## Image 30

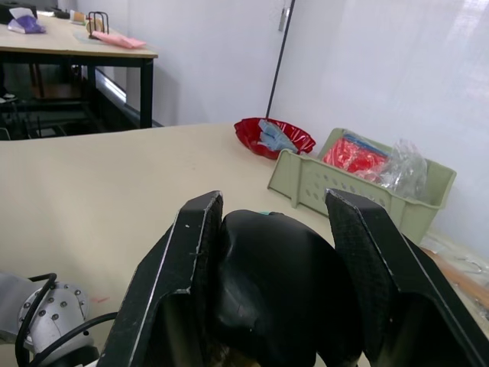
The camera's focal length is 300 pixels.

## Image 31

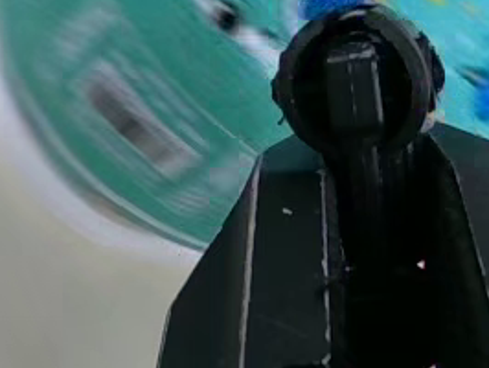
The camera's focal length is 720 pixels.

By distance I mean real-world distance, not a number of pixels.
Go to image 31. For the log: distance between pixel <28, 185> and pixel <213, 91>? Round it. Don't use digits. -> nine centimetres
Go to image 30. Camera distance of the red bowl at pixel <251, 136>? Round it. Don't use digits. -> eighty-five centimetres
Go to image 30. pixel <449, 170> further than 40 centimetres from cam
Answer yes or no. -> yes
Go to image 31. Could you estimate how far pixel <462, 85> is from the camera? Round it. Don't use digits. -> seventeen centimetres
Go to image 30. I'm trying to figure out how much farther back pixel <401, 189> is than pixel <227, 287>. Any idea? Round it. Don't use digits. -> forty-seven centimetres
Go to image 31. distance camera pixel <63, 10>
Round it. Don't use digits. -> seventeen centimetres
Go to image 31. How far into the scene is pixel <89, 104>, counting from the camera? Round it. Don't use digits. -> seventeen centimetres
